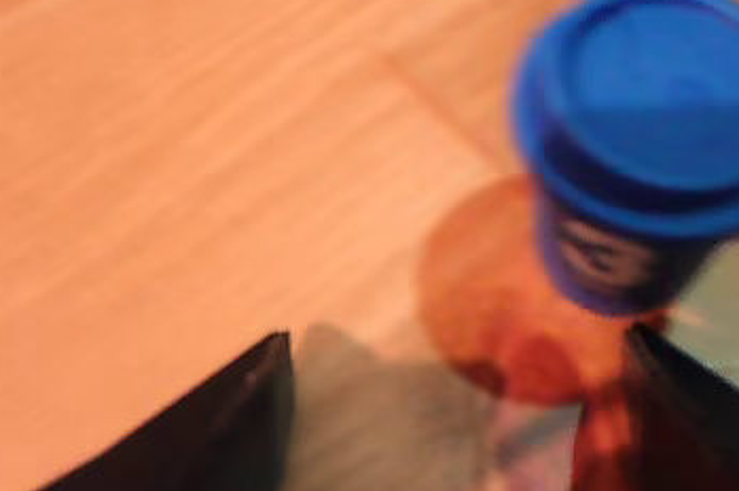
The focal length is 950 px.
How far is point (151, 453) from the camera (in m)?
0.09
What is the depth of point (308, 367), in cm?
13.9
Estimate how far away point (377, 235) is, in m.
0.15
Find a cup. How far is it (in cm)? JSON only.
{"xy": [665, 113], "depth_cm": 10.3}
